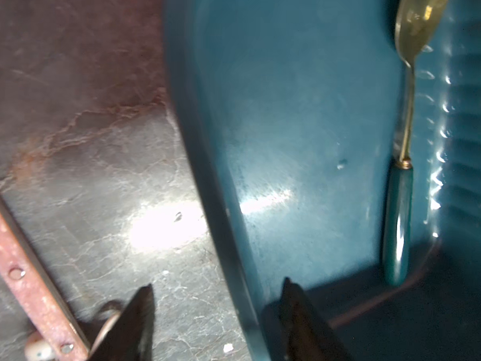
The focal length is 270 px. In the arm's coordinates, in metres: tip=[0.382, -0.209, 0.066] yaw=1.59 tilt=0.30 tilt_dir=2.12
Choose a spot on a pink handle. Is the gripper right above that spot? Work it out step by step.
Pink handle: pixel (1, 240)
Spot straight below the gripper: (194, 217)
Gap right in the image ≈ -0.082 m
Gap up in the image ≈ 0.009 m (as if seen from straight overhead; perspective puts the point's pixel below the landing spot)
Image right, in the arm's axes = (cos(yaw), sin(yaw)) = (cos(1.59), sin(1.59)) = (-0.019, 1.000)
Image up, in the arm's axes = (-sin(yaw), cos(yaw)) = (-1.000, -0.019)
Move = gap right × image right + gap up × image up = -0.082 × (-0.019, 1.000) + 0.009 × (-1.000, -0.019) = (-0.007, -0.082) m
New position = tip + move = (0.382, -0.209) + (-0.007, -0.082) = (0.375, -0.291) m
Distance to move = √((-0.007)² + (-0.082)²) = 0.082 m
Lined up (within 0.02 m)? 0.082 ≥ 0.02, so no
